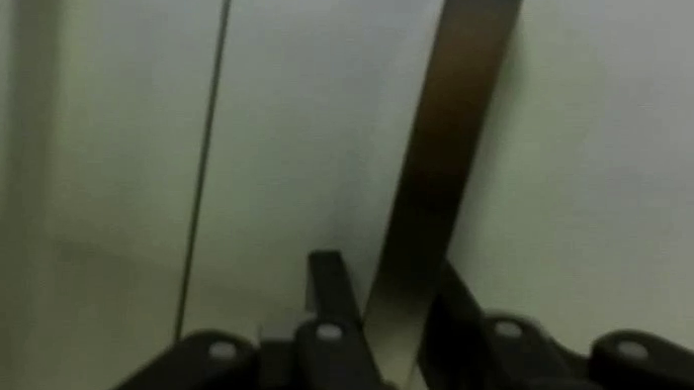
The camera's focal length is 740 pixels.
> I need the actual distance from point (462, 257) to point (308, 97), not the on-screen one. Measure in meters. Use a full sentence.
Point (462, 257) and point (308, 97) sit about 0.055 m from each other.
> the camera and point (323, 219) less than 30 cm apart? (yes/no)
yes
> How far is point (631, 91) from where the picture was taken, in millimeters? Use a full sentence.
Looking through the camera, point (631, 91) is about 168 mm away.
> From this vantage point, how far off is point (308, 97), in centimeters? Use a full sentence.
In camera coordinates, point (308, 97) has a depth of 17.9 cm.
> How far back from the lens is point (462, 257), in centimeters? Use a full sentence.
Point (462, 257) is at a depth of 18.8 cm.
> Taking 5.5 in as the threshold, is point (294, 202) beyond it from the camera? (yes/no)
yes
